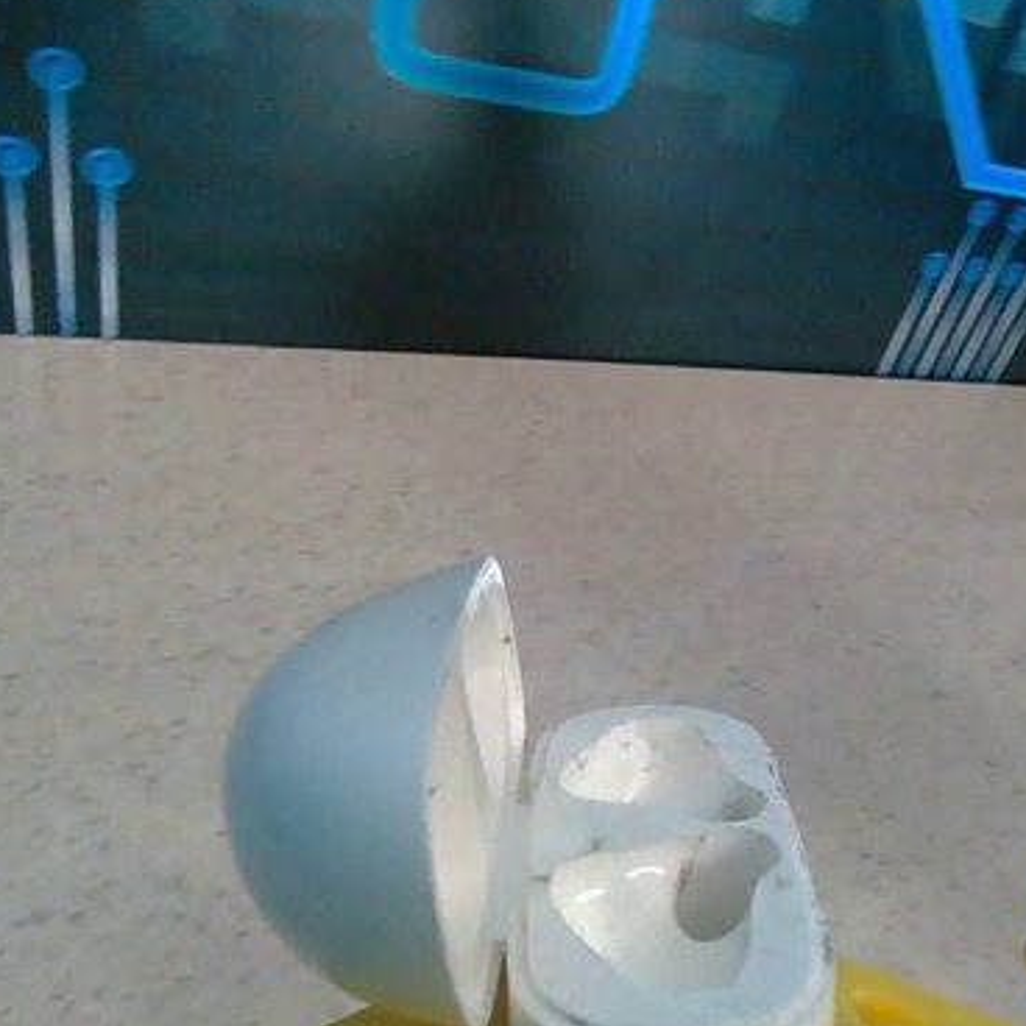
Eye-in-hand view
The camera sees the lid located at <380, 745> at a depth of 0.062 meters.
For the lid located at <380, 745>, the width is 0.019 meters.
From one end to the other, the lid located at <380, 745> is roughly 0.027 meters.
